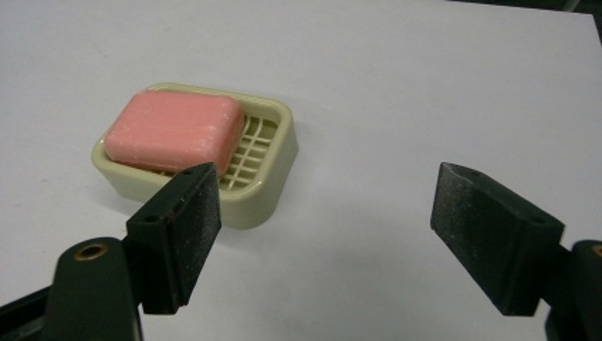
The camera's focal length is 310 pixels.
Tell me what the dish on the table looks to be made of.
The dish looks to be made of smooth, glossy plastic.

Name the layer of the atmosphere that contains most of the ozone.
The stratosphere

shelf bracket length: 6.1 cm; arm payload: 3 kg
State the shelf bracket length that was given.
The shelf bracket length given is 6.1 cm.

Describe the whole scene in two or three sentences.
A pink bar of soap rests in a pale, cream-green dish on a plain white surface. Two black gripper fingers reach in from the lower left and lower right, with the dish near the left one. The rest of the surface is mostly empty.

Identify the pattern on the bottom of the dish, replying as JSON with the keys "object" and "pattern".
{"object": "dish", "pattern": "open grid"}

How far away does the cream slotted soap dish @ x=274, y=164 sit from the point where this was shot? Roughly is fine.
7 inches

